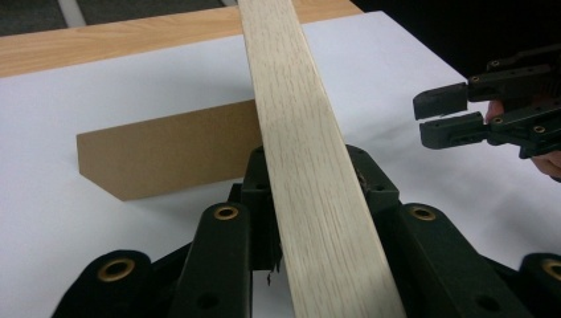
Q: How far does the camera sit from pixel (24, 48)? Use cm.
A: Pixel (24, 48) sits about 33.2 cm away.
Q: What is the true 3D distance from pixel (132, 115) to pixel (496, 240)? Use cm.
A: About 39.4 cm.
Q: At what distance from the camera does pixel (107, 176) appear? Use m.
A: It's 0.224 m away.
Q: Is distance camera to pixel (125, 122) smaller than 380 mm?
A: yes
